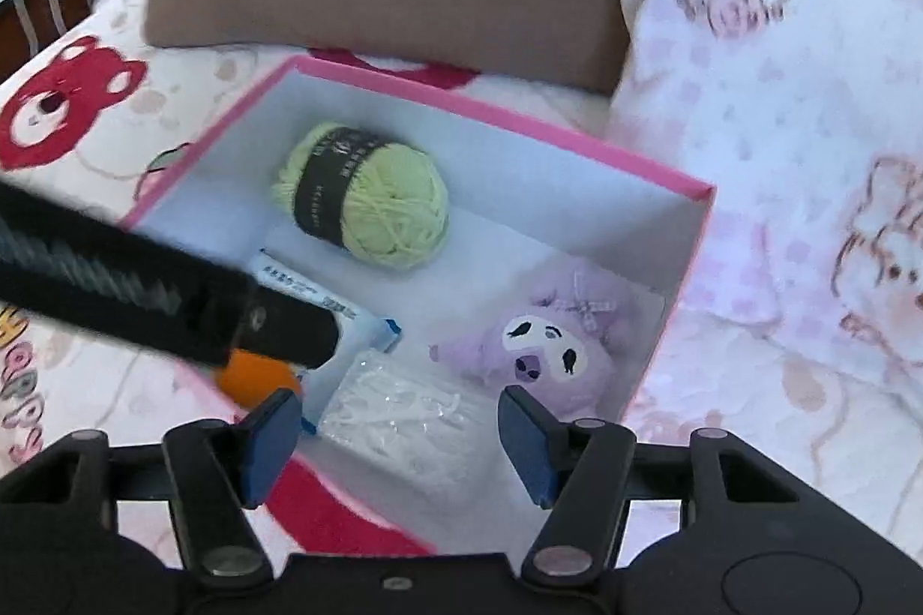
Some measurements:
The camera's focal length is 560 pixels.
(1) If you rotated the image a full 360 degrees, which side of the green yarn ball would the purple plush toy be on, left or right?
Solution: Right.
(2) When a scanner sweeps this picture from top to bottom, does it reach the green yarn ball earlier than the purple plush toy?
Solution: Yes.
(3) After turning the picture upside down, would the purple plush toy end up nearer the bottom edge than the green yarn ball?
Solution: No.
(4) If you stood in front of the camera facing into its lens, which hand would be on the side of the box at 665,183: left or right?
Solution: Left.
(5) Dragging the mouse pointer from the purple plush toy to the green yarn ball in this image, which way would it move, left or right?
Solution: Left.
